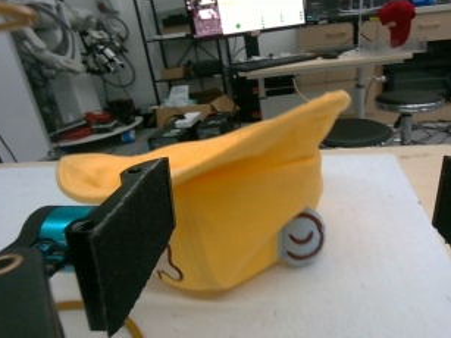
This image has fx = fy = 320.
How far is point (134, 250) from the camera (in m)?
0.075
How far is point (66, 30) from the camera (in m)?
2.614
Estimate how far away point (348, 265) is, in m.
0.236
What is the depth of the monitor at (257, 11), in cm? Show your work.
Actual size ≈ 60.2 cm
Edges: (188, 11), (303, 11)
Apparent size = 303 - 188 = 115 px
Depth = focal length · actual size / apparent size = 320 · 60.2 / 115 = 167.5 cm
